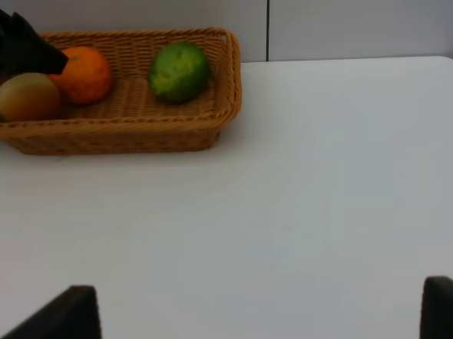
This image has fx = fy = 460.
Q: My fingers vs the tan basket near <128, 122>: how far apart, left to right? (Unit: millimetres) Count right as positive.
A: -125
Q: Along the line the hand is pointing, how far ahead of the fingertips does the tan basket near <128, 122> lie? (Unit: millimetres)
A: 381
